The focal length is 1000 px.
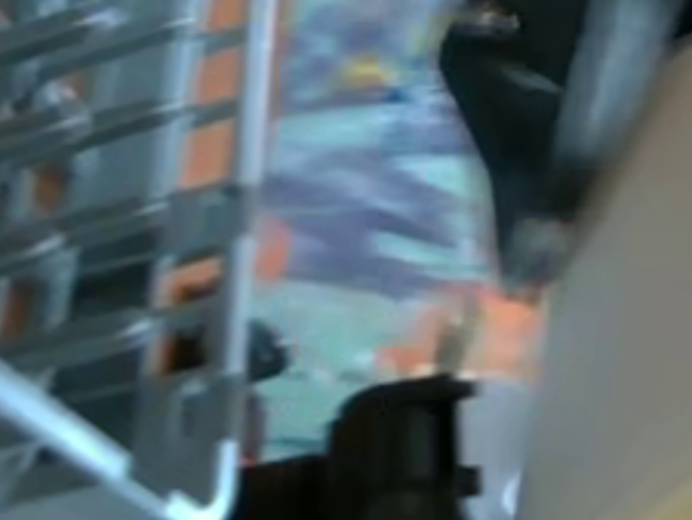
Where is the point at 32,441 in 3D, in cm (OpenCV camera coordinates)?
(-8.6, 5.0, 29.7)

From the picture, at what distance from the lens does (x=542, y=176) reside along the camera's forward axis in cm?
11.4

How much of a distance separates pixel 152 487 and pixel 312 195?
1.962ft

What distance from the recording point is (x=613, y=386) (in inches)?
3.31

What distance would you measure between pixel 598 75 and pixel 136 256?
35.3cm

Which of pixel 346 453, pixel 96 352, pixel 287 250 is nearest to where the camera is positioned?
pixel 96 352

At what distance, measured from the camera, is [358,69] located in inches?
36.08

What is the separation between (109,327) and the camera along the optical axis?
1.217 feet

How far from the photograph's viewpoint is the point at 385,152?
0.905 meters

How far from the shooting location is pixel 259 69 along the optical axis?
20.02 inches

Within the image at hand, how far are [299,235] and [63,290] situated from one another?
1.570 ft

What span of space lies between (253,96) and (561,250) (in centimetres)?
39.7

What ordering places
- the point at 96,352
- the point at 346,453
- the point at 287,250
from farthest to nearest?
the point at 287,250 > the point at 346,453 > the point at 96,352

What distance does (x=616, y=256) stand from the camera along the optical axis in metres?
0.100

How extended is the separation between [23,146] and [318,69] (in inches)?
23.22

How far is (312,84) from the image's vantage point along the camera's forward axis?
3.047ft

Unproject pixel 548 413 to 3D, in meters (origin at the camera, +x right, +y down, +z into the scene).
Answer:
(0.019, 0.014, 0.092)

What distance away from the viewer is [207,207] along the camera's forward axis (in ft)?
1.445

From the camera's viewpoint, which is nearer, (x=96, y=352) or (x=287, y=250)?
(x=96, y=352)

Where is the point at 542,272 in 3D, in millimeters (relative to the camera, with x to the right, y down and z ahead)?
(23, 1, 115)
